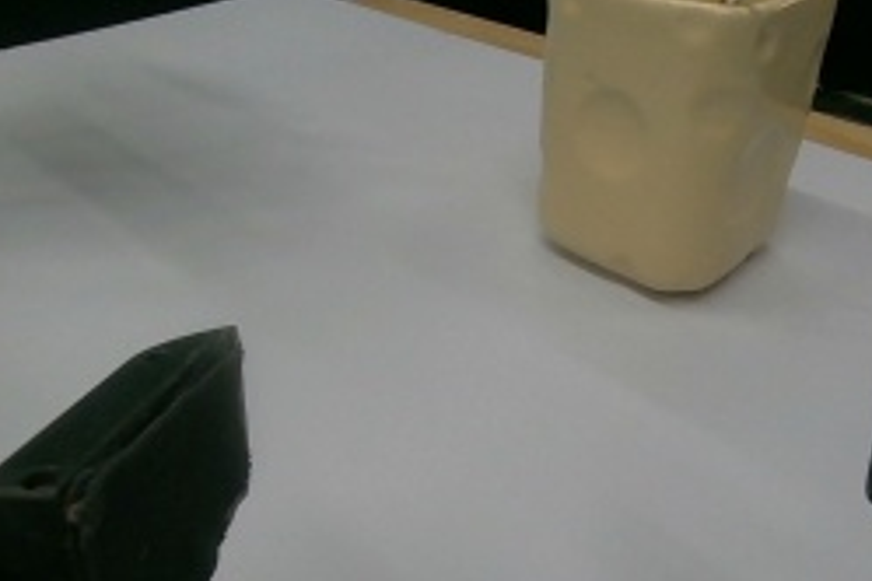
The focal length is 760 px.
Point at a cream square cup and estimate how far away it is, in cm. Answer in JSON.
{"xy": [681, 71], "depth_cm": 24.0}
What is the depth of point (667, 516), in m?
0.217
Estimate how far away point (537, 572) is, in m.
0.202
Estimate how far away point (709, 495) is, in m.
0.223
